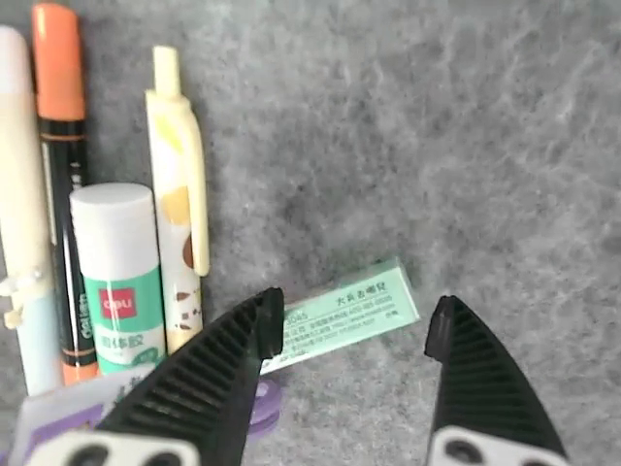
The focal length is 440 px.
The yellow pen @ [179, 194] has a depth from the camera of 11.4cm.
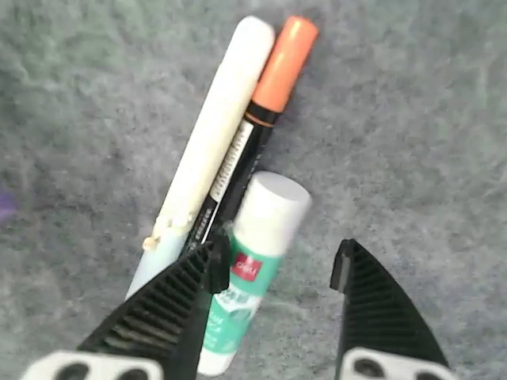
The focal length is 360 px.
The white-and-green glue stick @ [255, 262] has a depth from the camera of 11.8cm.
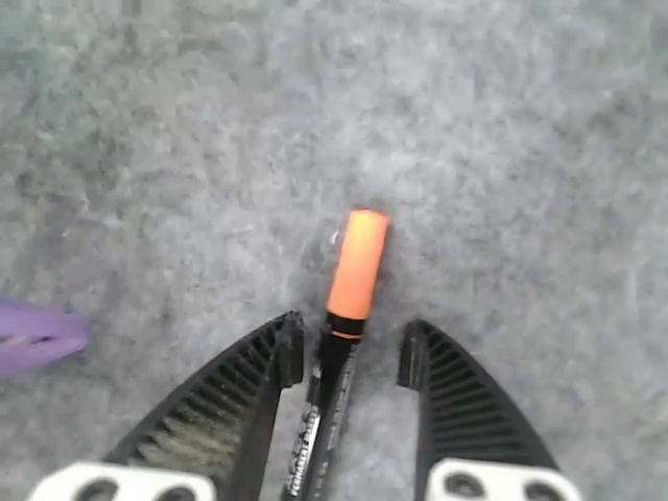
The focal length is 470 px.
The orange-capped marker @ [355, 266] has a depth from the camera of 11.4cm.
